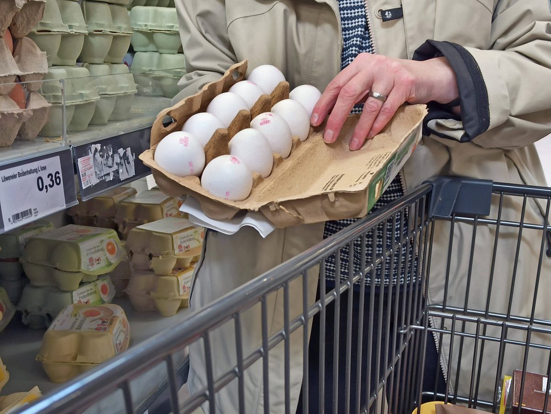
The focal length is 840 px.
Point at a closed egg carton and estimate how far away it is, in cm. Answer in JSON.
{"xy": [76, 249], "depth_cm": 121.4}
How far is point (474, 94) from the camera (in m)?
0.77
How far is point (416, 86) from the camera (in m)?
0.77
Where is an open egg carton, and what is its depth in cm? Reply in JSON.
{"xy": [298, 173], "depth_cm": 81.8}
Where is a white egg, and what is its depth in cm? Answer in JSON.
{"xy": [227, 178], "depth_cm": 73.4}
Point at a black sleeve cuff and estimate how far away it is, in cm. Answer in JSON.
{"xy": [464, 85], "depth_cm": 77.5}
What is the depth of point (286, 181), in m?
0.80
